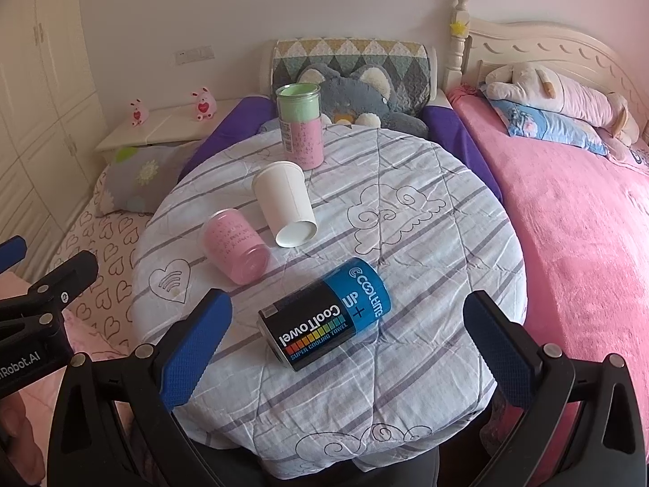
Q1. In the frame, is the white paper cup at column 279, row 185 to the right or to the left of the grey plush cushion at column 142, row 175?
A1. Right.

Q2. hey, quick one: if someone slid the white paper cup at column 279, row 185 over to the grey plush cushion at column 142, row 175, would it be getting closer to the camera or farther from it?
A2. Farther.

Q3. The pink cup at column 232, row 246 is fixed in place. Closer to the camera or farther from it: which way does the grey plush cushion at column 142, row 175 have to go to reach it?
A3. Closer.

Q4. Is the white paper cup at column 279, row 185 too wide to fit in the gripper, which opens to 2 cm? Write 1 for yes and 0 for no.
A4. 1

